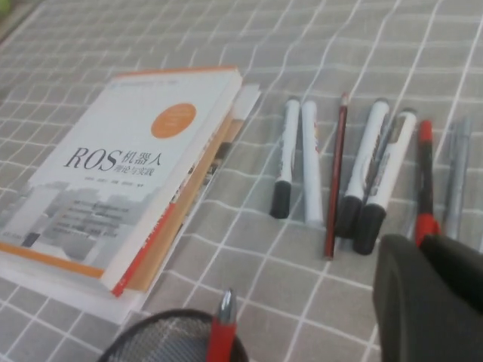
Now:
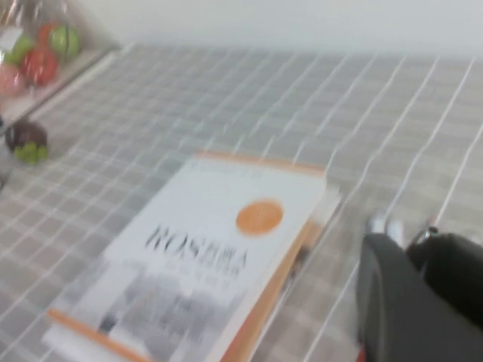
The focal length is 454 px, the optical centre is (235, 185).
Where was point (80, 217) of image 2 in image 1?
[14, 159]
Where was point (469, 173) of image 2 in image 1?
[382, 44]
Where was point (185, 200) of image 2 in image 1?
[104, 119]
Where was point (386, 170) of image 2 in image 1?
[303, 58]
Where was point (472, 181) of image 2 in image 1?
[384, 51]
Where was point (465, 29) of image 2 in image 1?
out of view
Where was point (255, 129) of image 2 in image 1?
[180, 45]
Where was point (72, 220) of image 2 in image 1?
[7, 163]
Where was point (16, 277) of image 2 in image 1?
out of view
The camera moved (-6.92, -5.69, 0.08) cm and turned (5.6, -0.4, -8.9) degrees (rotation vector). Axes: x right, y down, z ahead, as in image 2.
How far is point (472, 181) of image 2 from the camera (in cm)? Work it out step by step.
In image 1: (384, 51)
Lens distortion: small
Corrected for the turn = (384, 51) rotated by (-5.6, 0.4, 8.9) degrees = (400, 122)
Disparity in x = 400 - 472 = -72 px
Pixels from centre = 400 - 235 = 165 px
Depth = (focal length * move right - pixels from centre * move ahead) / disparity = (454 * (-6.92) - 165 * 0.08) / (-72) = (-3141.68 - 13.2) / (-72) = -3154.88 / (-72) = 43.8 cm
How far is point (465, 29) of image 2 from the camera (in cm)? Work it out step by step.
In image 1: out of view, so can't triangulate
Depth ~ 57.4 cm
